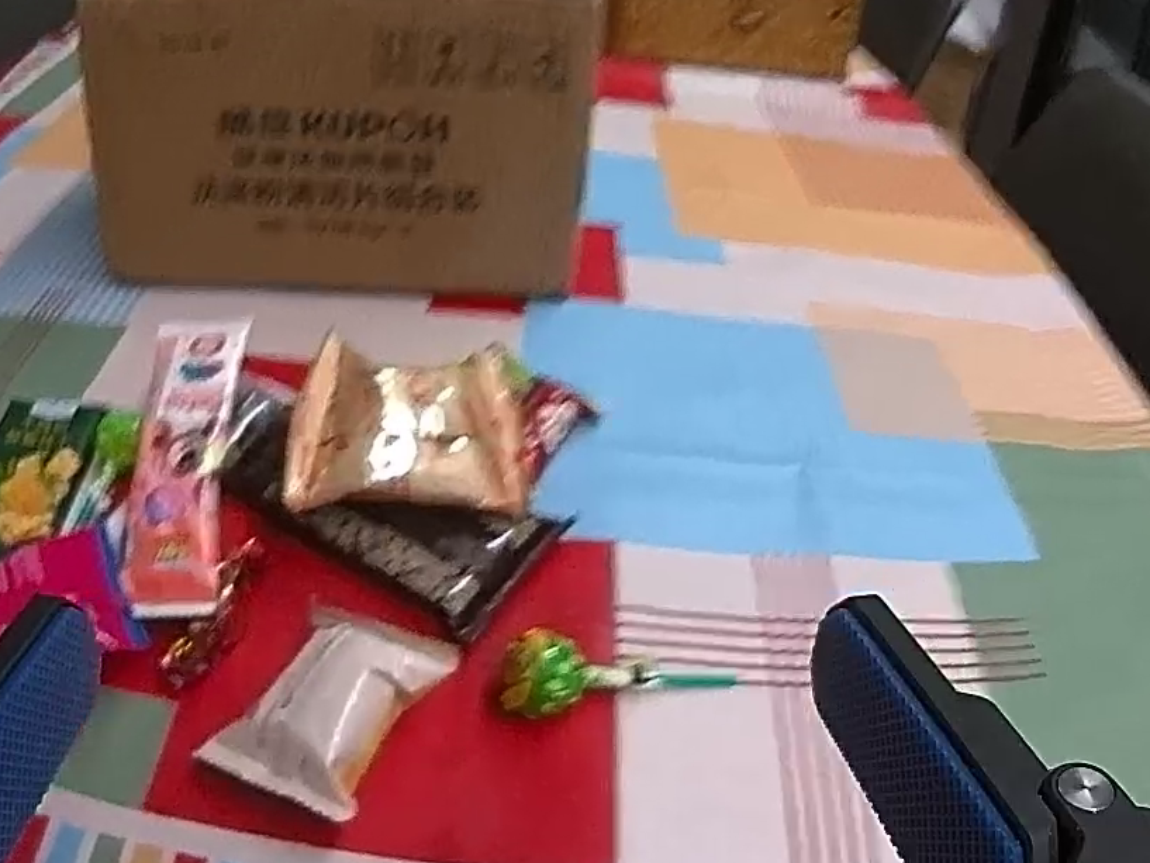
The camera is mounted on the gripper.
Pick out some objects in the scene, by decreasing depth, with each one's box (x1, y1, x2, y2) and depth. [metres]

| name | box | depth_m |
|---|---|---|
| green lollipop | [93, 410, 141, 477] | 0.307 |
| brown wrapped candy | [282, 332, 529, 515] | 0.279 |
| black snack packet | [218, 380, 570, 643] | 0.275 |
| pink snack packet | [122, 321, 251, 619] | 0.261 |
| green lollipop | [498, 628, 738, 718] | 0.233 |
| white snack packet | [194, 610, 460, 822] | 0.211 |

